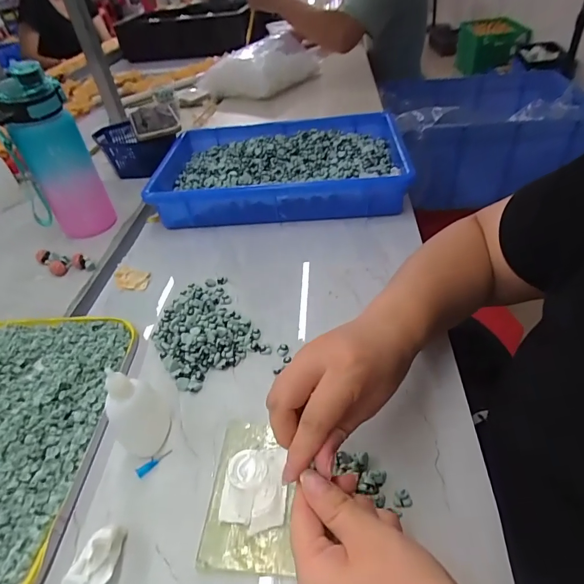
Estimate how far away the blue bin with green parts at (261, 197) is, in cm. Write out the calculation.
Edge pixels: (142, 191), (415, 172)
Real size ≈ 42.7 cm
Size in the image = √((415 − 142)² + (191 − 172)²) = 274 px
Focal length ≈ 400 px
Depth = focal length × real size / size in the image = 400 × 42.7 / 274 = 62.3 cm
